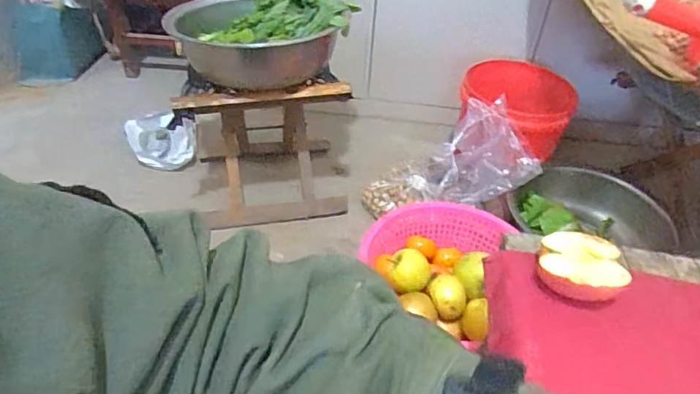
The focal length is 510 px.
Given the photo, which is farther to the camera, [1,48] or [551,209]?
[1,48]

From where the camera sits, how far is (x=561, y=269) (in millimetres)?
561

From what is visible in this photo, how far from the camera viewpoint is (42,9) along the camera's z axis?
139.1cm

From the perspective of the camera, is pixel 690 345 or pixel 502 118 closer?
pixel 690 345

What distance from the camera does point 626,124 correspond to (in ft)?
3.81

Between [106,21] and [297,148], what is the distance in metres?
0.77

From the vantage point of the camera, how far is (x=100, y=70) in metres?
1.49

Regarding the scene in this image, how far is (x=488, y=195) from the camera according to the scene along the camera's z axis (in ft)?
3.31

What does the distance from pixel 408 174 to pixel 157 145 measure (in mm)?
578

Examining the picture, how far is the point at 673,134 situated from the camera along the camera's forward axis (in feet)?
3.62

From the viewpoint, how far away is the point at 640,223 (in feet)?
3.66

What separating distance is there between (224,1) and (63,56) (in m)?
0.73

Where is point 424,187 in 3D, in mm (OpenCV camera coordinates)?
(157, -22, 1082)

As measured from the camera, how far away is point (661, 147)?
1.13 metres

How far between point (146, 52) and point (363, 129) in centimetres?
71.0

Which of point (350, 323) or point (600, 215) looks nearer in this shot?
point (350, 323)

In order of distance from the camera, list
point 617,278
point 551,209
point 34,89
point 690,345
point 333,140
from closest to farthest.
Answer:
point 617,278, point 690,345, point 551,209, point 333,140, point 34,89

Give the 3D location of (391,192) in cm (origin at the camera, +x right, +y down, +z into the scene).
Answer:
(8.8, -1.1, 109.2)

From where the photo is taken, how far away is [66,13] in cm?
143.1

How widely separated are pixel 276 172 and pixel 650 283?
0.82 meters

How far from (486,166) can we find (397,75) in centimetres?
41.5

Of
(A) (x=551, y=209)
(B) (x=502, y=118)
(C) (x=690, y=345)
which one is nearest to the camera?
(C) (x=690, y=345)

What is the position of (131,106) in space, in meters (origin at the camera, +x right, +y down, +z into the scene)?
(-0.629, -0.259, 1.450)
